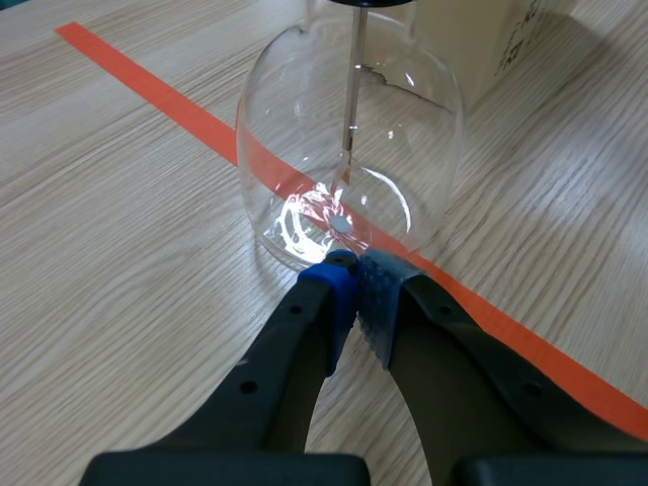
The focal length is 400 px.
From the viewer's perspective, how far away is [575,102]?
0.873 feet

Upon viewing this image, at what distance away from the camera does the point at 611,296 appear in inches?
7.33

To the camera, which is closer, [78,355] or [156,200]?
[78,355]

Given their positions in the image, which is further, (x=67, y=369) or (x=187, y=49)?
(x=187, y=49)

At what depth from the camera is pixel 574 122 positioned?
255mm

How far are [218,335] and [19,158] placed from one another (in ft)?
0.57

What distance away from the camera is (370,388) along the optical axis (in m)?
0.16

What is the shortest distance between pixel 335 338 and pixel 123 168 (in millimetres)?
183

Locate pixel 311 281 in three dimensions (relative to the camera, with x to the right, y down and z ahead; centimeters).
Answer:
(-0.4, 0.8, 10.8)

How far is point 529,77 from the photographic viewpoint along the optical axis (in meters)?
0.28

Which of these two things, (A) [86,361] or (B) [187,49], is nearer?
(A) [86,361]

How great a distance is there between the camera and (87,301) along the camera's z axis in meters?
0.18

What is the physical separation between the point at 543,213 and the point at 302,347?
185 mm

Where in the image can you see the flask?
[349, 152]

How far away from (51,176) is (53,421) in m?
0.14

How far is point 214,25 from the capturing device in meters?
0.32

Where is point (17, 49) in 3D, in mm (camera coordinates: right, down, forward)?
(-235, -154, 299)

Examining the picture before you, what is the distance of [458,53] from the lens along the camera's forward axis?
0.770 feet
